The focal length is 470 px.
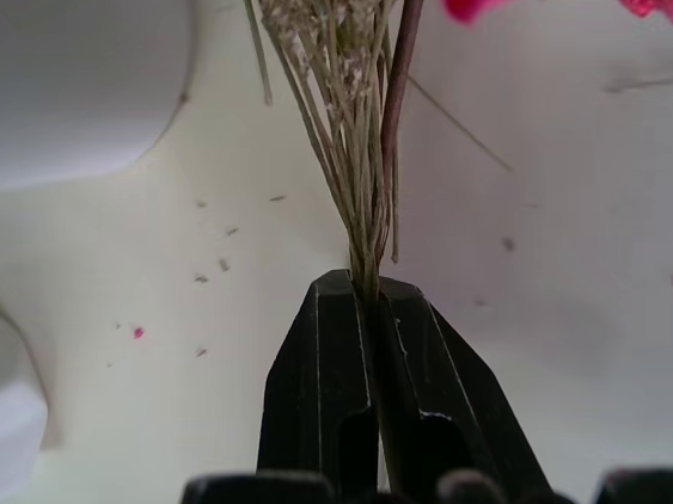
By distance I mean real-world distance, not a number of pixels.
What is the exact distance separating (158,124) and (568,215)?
102 mm

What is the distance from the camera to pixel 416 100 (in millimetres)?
101

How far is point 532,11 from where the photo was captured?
0.09 m

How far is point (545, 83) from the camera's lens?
0.09 m

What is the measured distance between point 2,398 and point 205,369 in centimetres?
8.2

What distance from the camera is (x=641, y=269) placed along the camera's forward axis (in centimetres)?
9.7

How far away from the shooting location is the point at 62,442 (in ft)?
0.57

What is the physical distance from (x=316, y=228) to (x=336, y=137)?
0.04 meters

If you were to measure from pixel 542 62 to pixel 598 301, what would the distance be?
51 mm

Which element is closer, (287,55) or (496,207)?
(287,55)

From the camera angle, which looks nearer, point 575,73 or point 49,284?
point 575,73

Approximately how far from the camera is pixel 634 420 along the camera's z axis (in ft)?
0.34

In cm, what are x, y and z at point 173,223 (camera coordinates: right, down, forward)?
(-4.6, -0.8, 13.1)

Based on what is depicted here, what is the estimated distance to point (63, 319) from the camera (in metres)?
0.16

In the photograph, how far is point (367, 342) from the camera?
2.85 inches

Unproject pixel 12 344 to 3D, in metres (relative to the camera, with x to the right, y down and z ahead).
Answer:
(-0.117, 0.033, 0.165)

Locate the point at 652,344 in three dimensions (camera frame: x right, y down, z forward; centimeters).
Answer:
(6.5, 1.9, 9.9)

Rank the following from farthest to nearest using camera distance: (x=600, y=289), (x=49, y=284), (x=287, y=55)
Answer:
(x=49, y=284) → (x=600, y=289) → (x=287, y=55)

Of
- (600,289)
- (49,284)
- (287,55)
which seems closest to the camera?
(287,55)

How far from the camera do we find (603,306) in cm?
10.1

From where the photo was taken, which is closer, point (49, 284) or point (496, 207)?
point (496, 207)
